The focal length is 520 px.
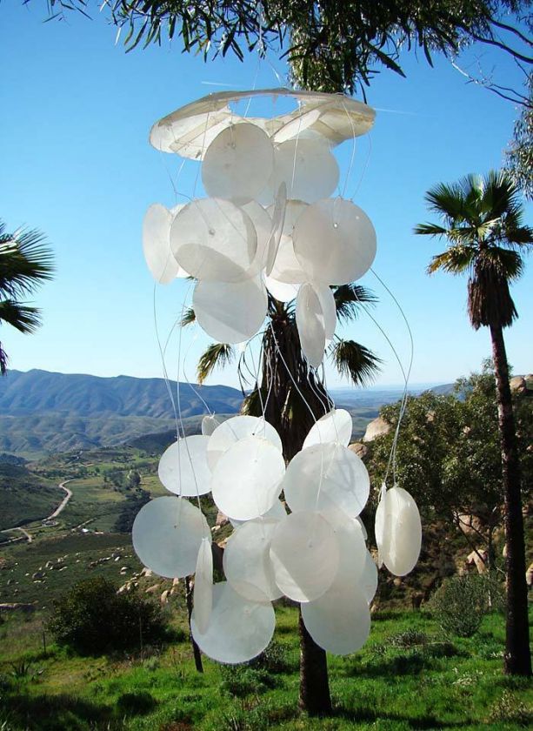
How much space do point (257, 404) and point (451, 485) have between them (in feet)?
28.6

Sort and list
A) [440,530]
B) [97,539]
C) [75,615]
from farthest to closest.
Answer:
[97,539]
[440,530]
[75,615]

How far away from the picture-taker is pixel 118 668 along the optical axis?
9.69 meters

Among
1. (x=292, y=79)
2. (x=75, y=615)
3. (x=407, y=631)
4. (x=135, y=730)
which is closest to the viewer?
(x=292, y=79)

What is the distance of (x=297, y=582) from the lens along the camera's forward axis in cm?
92

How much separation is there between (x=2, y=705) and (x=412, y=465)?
30.6ft

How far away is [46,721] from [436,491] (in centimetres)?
952

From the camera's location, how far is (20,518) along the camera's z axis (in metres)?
42.3

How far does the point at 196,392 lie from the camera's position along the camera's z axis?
5.29ft

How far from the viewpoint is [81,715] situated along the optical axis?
629cm

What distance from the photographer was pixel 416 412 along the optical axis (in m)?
13.3

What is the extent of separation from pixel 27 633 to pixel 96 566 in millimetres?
13644

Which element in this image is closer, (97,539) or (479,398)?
(479,398)

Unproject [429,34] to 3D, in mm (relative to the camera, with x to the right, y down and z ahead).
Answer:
(1047, -2119, 3324)

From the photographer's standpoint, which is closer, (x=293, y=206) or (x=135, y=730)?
(x=293, y=206)

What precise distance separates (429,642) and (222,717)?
518 centimetres

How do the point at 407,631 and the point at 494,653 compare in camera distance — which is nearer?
the point at 494,653

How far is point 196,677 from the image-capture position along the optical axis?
8.12m

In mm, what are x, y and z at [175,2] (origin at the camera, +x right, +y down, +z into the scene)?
(-460, -1828, 2613)

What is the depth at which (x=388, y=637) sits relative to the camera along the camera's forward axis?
9992 millimetres

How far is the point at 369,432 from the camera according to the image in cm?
2227

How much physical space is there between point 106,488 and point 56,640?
54.0m

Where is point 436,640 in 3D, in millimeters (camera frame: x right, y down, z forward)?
(3184, 5141, 9695)
